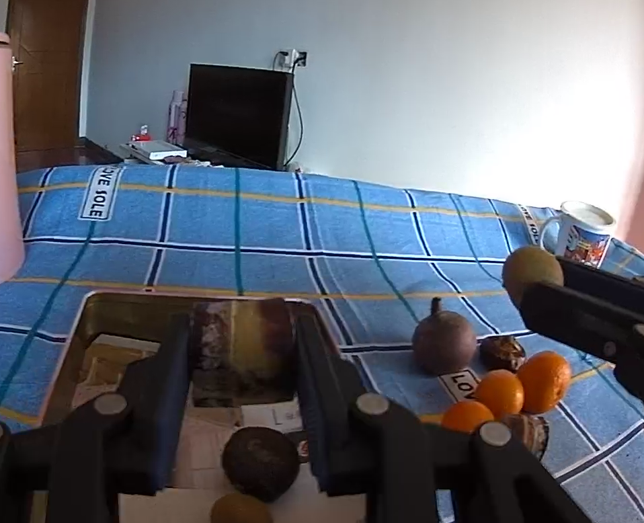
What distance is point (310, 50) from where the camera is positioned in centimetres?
165.9

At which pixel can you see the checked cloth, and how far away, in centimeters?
(320, 226), 47.1 centimeters

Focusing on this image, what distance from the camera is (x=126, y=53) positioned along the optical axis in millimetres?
2826

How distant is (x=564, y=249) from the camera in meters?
0.534

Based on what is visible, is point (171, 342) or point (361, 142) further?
point (361, 142)

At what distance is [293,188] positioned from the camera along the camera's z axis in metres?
0.492

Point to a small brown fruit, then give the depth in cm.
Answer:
(242, 521), 14.4 cm

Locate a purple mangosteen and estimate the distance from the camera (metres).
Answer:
(444,340), 0.282 metres

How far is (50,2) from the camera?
280.7 cm

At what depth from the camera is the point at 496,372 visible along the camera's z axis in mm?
264

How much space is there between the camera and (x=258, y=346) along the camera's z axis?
0.359 feet

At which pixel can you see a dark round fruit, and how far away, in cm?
[260, 462], 17.3 cm

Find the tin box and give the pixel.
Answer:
[82, 347]

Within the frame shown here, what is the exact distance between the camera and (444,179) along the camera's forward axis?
1.414 metres

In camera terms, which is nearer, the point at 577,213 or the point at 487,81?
the point at 577,213

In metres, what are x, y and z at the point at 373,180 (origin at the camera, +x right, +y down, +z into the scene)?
(0.210, -0.317, 1.614)

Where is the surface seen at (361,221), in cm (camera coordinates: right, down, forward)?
(4.9, -4.7, 49.5)

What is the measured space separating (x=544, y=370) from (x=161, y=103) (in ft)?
9.474

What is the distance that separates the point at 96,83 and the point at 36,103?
0.689 m

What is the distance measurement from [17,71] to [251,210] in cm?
414.0

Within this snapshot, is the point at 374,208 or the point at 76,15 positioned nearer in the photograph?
the point at 374,208

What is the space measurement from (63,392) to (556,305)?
22.0 cm

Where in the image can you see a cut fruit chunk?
[244,347]
